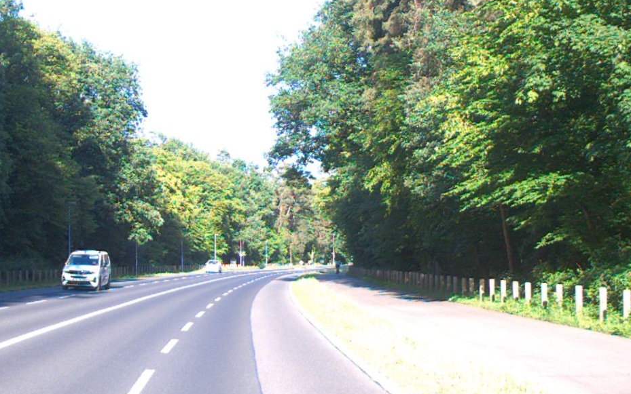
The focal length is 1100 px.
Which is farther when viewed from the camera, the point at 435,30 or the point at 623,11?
the point at 435,30

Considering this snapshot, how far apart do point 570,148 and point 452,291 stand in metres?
13.8

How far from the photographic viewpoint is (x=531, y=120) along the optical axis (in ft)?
109

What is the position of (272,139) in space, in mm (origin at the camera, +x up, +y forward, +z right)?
(3191, 64076, -2552)

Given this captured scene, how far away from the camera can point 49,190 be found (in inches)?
2837

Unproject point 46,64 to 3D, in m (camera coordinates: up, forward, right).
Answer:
(7.92, 68.21, -16.81)

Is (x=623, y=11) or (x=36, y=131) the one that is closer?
(x=623, y=11)

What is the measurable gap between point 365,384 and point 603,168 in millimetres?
20662

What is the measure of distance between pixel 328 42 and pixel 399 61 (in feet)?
34.6

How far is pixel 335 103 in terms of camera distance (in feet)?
194

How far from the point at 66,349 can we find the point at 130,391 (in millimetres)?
5712

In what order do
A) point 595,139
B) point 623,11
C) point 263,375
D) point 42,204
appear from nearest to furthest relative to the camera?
point 263,375, point 623,11, point 595,139, point 42,204

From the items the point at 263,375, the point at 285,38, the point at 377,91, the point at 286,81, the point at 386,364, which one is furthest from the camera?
the point at 285,38

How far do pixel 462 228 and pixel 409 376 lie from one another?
3154cm

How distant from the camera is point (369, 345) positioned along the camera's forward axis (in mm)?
19586

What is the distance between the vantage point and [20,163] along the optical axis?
2679 inches

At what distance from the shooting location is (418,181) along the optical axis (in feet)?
160

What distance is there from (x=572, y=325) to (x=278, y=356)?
10264 millimetres

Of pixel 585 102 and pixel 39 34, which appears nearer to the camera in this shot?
pixel 585 102

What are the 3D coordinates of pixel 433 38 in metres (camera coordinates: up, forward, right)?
(5.44, 40.18, 4.24)

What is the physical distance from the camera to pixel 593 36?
25.0 m

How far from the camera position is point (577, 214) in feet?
104

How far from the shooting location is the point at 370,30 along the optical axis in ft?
188
